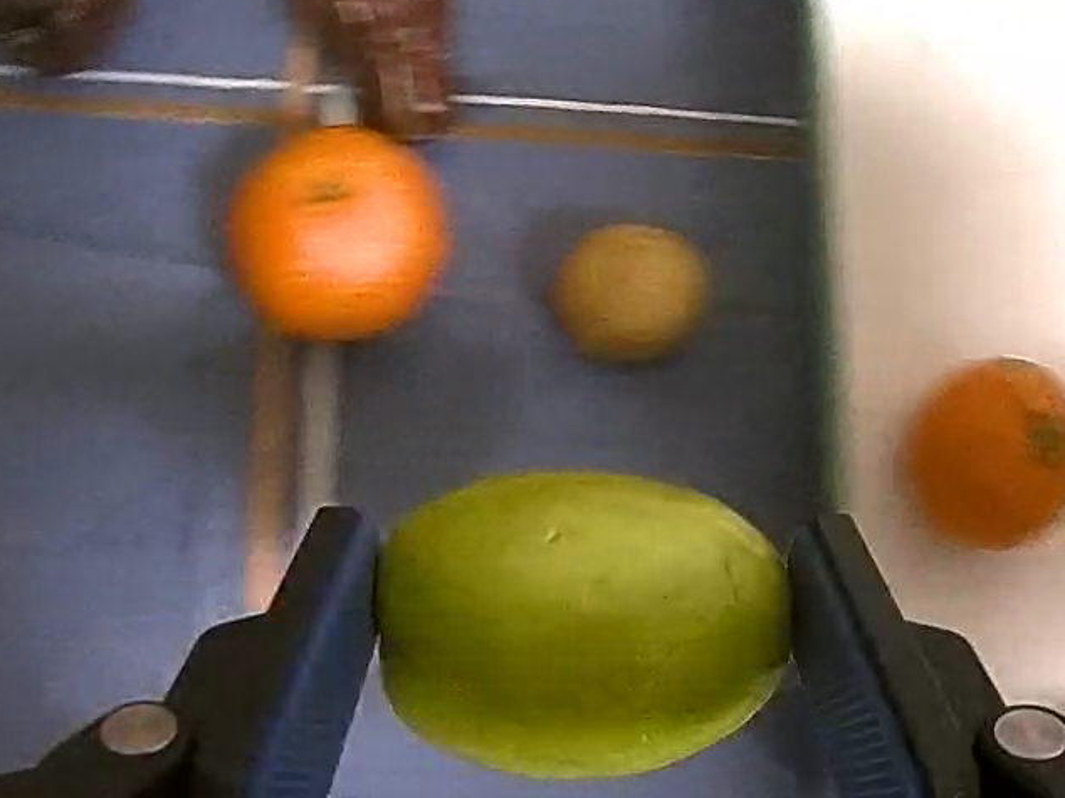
Query: If a radar at the camera scanned the scene, which of the small brown fruit at pixel <627, 293> or the green mango at pixel <582, 625> would give the shorter echo delay?
(a) the green mango
(b) the small brown fruit
Result: a
Query: If the camera fired its flash, would the green mango at pixel <582, 625> catch more of that light than the small brown fruit at pixel <627, 293>?
(a) yes
(b) no
Result: a
